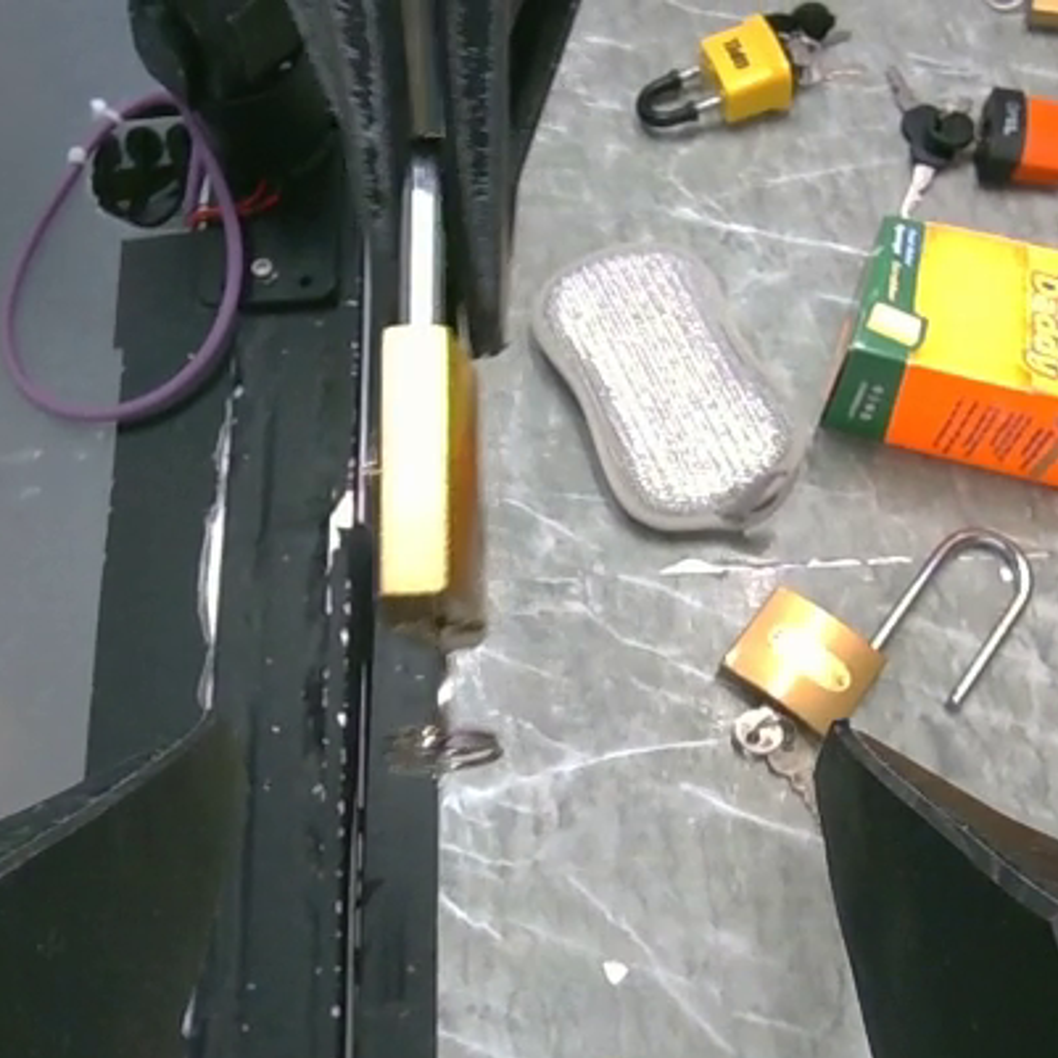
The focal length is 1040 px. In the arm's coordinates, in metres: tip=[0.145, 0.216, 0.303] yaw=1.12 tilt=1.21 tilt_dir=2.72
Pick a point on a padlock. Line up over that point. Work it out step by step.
Padlock: pixel (800, 658)
Spot straight below the gripper: (593, 904)
Offset right in the image ≈ 0.088 m
Offset up in the image ≈ 0.100 m
Image right, in the arm's axes = (cos(yaw), sin(yaw)) = (cos(1.12), sin(1.12)) = (0.436, 0.900)
Image up, in the arm's axes = (-sin(yaw), cos(yaw)) = (-0.900, 0.436)
Move = offset right × image right + offset up × image up = 0.088 × (0.436, 0.900) + 0.100 × (-0.900, 0.436) = (-0.052, 0.123) m
Target = tip + move = (0.145, 0.216) + (-0.052, 0.123) = (0.093, 0.339) m
Distance to move = √((-0.052)² + 0.123²) = 0.134 m
Already lined up (within 0.02 m)? 0.134 ≥ 0.02, so no
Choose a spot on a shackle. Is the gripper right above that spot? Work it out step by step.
Shackle: pixel (977, 539)
Spot straight below the gripper: (593, 904)
Offset right in the image ≈ 0.173 m
Offset up in the image ≈ 0.159 m
Image right, in the arm's axes = (cos(yaw), sin(yaw)) = (cos(1.12), sin(1.12)) = (0.436, 0.900)
Image up, in the arm's axes = (-sin(yaw), cos(yaw)) = (-0.900, 0.436)
Move = offset right × image right + offset up × image up = 0.173 × (0.436, 0.900) + 0.159 × (-0.900, 0.436) = (-0.068, 0.225) m
Target = tip + move = (0.145, 0.216) + (-0.068, 0.225) = (0.077, 0.441) m
Distance to move = √((-0.068)² + 0.225²) = 0.235 m
Lined up (within 0.02 m)? 0.235 ≥ 0.02, so no
